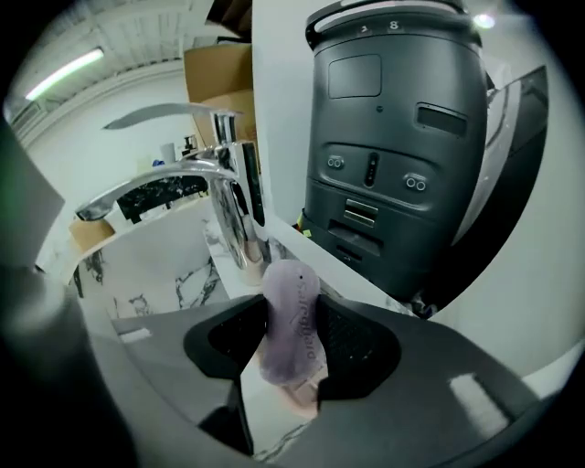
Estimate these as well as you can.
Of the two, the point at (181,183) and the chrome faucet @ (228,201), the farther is the point at (181,183).
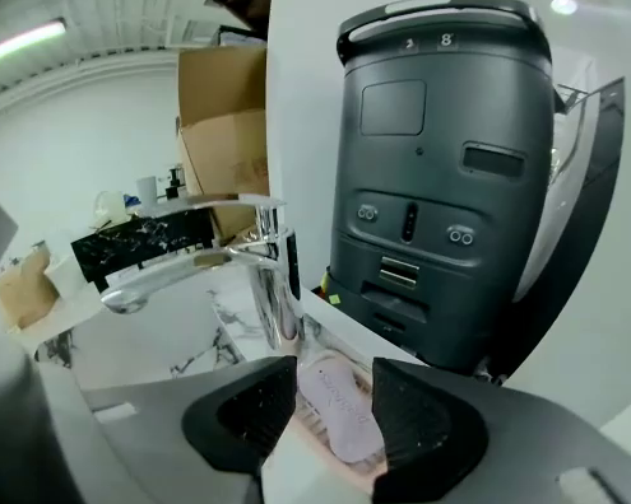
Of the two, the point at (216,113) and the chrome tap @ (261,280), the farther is the point at (216,113).
